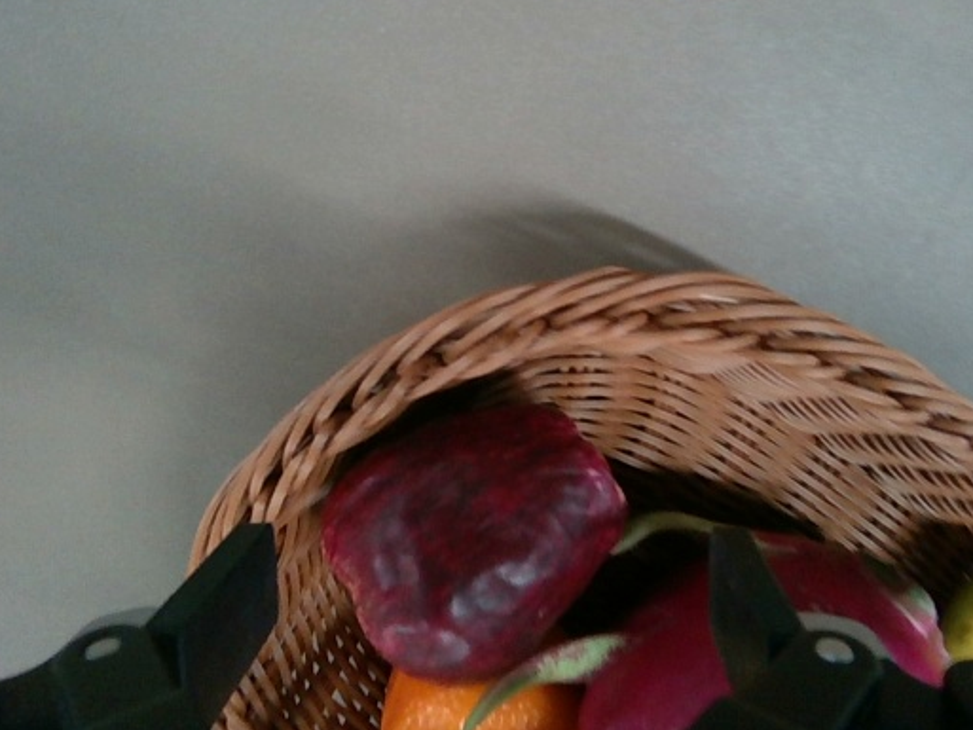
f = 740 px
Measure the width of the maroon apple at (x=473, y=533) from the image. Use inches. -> 3.0in
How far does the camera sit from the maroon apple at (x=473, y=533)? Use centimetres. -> 18.3cm
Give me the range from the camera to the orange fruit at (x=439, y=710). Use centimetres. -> 21.1cm
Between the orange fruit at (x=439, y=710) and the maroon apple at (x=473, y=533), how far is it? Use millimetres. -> 68mm
